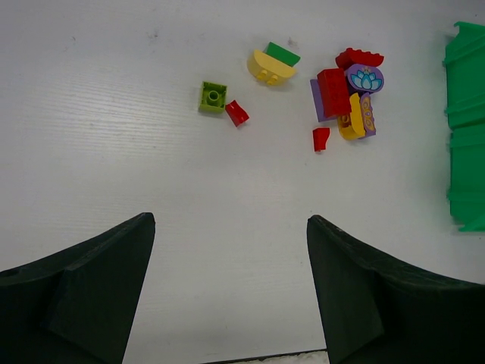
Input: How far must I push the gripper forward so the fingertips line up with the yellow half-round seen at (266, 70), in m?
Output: 0.278m ahead.
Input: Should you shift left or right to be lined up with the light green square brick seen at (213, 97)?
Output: For the light green square brick seen at (213, 97), it's left.
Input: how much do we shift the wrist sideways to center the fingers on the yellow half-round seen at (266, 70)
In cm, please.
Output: Just about 4.0cm to the right.
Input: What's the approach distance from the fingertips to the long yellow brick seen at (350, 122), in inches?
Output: The long yellow brick seen at (350, 122): 10.0in.
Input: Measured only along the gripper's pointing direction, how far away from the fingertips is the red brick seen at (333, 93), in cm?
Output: About 27.1cm along the axis.
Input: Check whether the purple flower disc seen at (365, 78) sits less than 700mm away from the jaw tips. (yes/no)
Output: yes
